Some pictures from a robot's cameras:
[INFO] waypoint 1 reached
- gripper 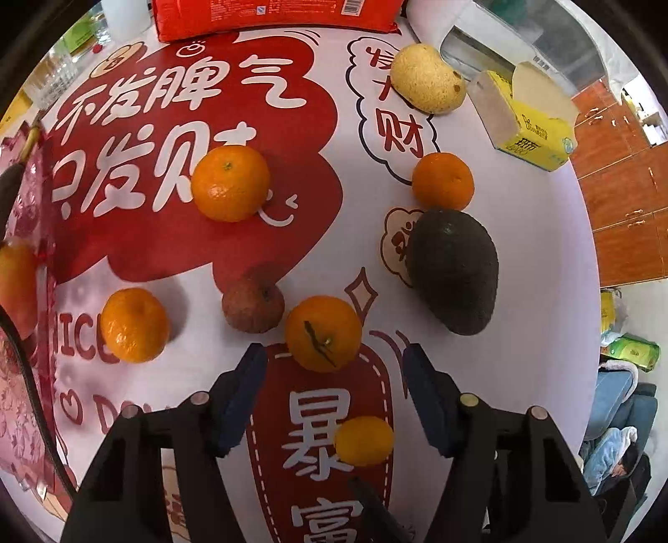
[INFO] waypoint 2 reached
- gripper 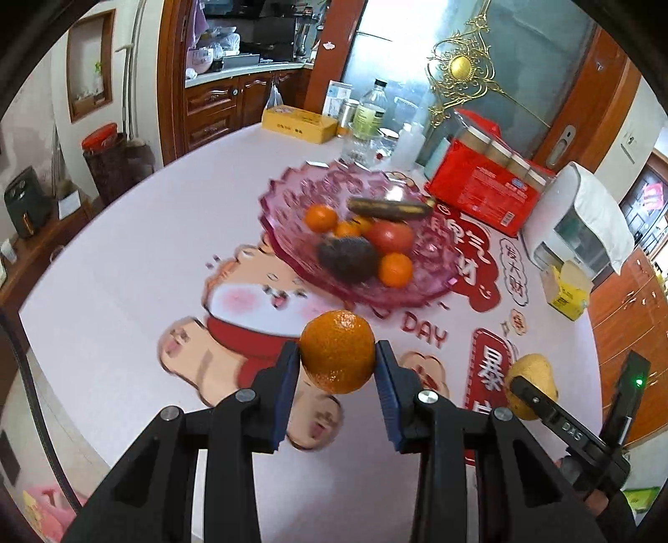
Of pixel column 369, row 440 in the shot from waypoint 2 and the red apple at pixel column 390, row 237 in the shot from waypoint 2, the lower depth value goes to pixel column 369, row 440 in the shot from waypoint 2.
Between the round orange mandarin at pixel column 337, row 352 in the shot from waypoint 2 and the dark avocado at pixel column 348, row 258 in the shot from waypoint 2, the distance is 17.9 cm.
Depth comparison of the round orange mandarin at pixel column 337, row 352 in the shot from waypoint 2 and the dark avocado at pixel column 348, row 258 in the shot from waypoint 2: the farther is the dark avocado.
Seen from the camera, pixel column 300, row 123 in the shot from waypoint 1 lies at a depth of 16.2 cm.
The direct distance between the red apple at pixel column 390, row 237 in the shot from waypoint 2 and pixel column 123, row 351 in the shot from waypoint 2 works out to 35.8 cm.
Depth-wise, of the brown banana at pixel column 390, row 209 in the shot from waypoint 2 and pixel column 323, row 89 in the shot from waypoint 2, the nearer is the brown banana at pixel column 390, row 209 in the shot from waypoint 2.
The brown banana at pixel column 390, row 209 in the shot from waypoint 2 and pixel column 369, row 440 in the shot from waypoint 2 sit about 28.2 cm from each other.
